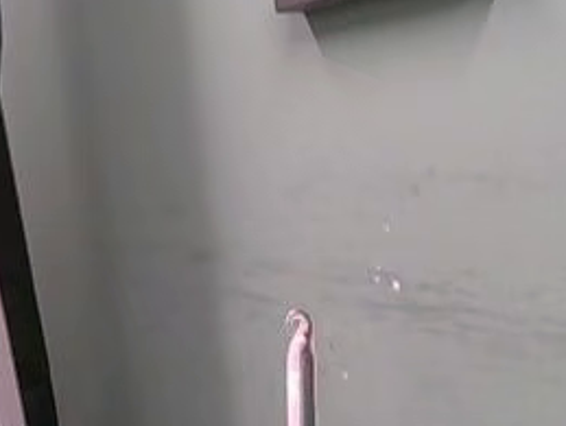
1. What distance separates the spot at (119, 1) from the camera (metres)?
~1.23m
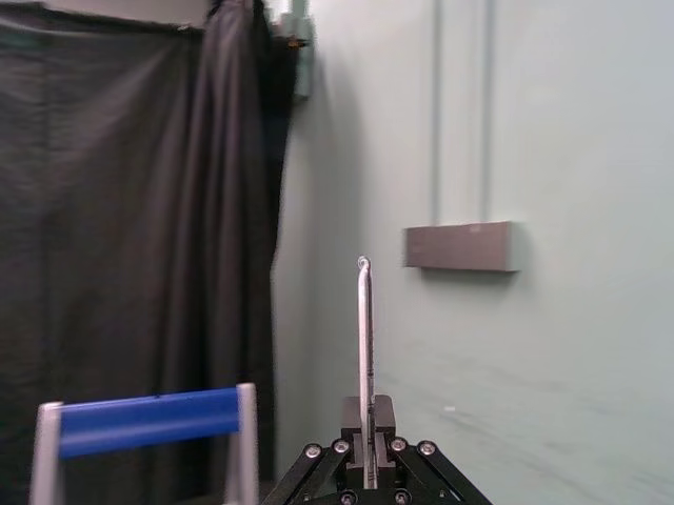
2. What distance separates the spot at (380, 221) from the camera (metres)?
~1.06m
